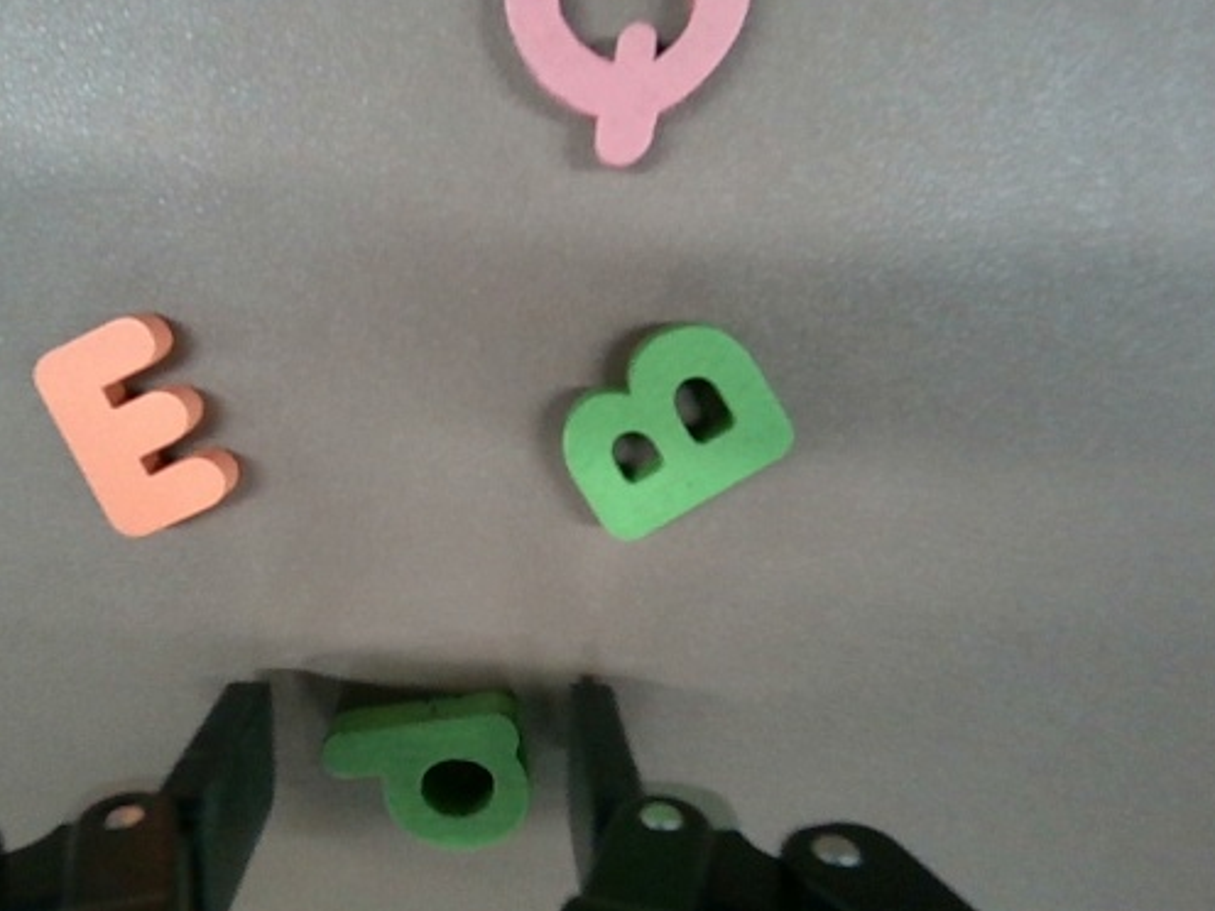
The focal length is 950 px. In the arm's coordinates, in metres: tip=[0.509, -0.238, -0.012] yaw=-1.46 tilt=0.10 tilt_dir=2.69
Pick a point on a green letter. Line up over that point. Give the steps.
Green letter: at (743, 434)
Going straight down, the gripper lands at: (416, 768)
Offset right in the picture ≈ 0.051 m
Offset up in the picture ≈ 0.061 m
Picture right, in the arm's axes = (cos(yaw), sin(yaw)) = (cos(-1.46), sin(-1.46)) = (0.111, -0.994)
Picture up, in the arm's axes = (-sin(yaw), cos(yaw)) = (0.994, 0.111)
Move = offset right × picture right + offset up × picture up = 0.051 × (0.111, -0.994) + 0.061 × (0.994, 0.111) = (0.066, -0.044) m
New position = tip + move = (0.509, -0.238) + (0.066, -0.044) = (0.575, -0.282) m
Length of the move = √(0.066² + (-0.044)²) = 0.079 m
Lined up before moving (within 0.02 m)? 0.079 ≥ 0.02, so no
